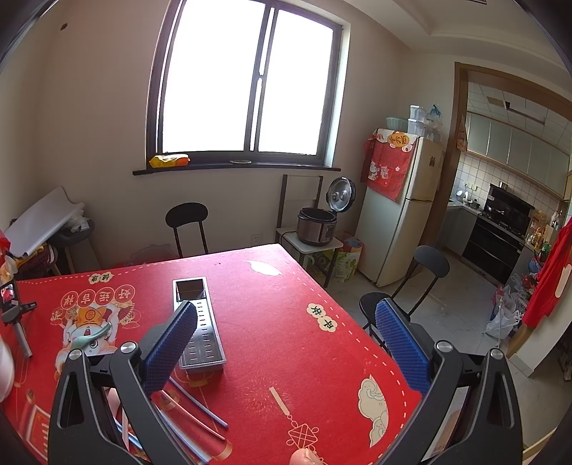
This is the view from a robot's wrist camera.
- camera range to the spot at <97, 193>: 0.97 m
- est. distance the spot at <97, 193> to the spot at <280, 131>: 1.39 m
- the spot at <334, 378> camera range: 0.40 m
